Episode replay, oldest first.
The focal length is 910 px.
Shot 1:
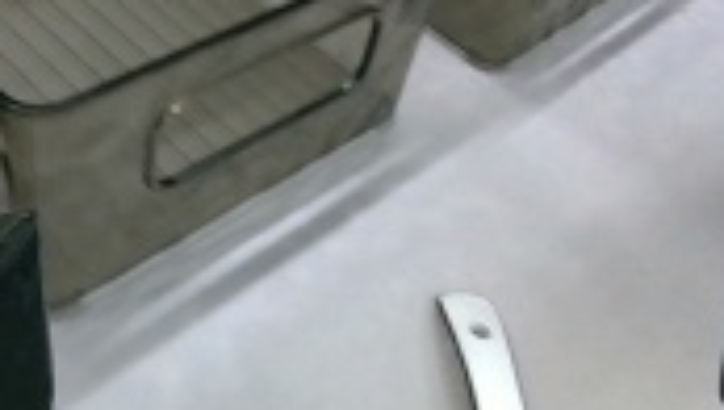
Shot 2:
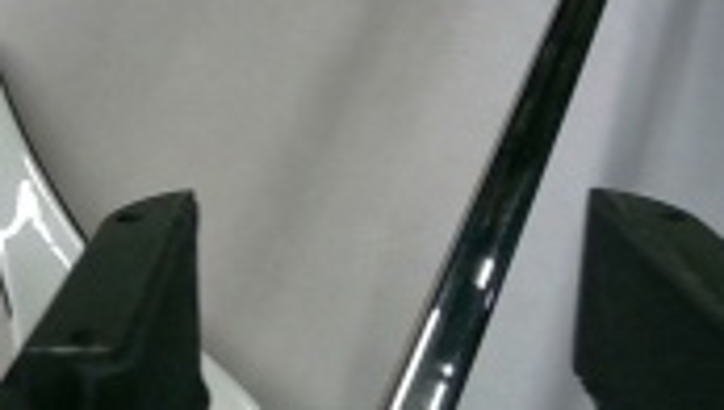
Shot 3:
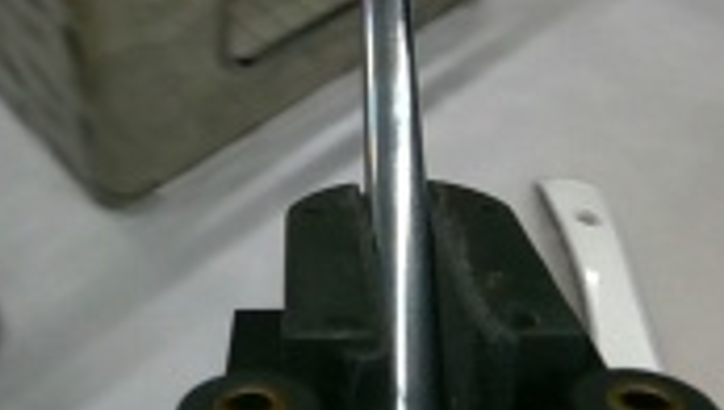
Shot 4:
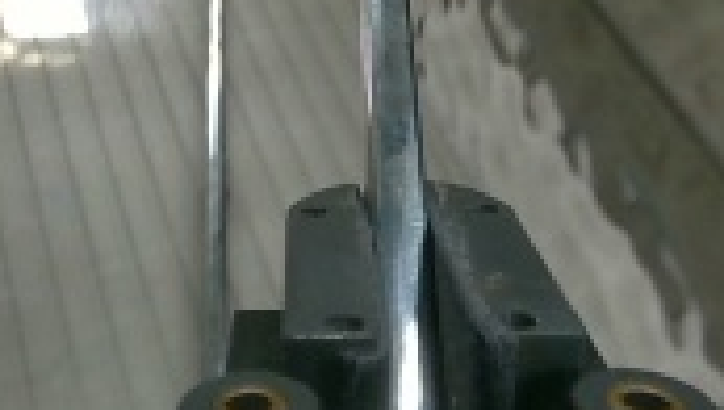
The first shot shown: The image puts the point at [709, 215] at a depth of 32.6 cm.
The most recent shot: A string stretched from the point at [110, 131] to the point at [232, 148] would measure 3.4 cm.
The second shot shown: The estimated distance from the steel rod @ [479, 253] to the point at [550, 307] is 7.4 cm.
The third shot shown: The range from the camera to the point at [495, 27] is 29.1 cm.
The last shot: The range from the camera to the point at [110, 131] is 24.8 cm.
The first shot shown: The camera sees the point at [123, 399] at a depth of 22.8 cm.
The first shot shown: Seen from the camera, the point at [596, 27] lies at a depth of 39.2 cm.
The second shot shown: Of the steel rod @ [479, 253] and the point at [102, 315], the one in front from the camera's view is the point at [102, 315].
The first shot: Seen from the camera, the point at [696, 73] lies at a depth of 38.5 cm.
